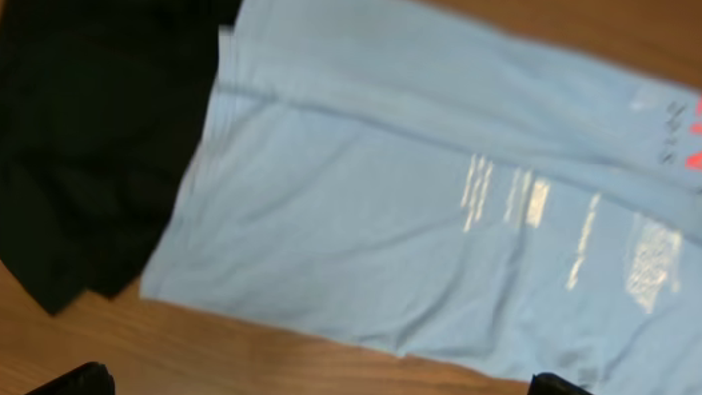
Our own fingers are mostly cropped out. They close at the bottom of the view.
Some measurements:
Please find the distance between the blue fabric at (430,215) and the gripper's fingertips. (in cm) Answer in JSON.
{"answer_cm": 33.2}
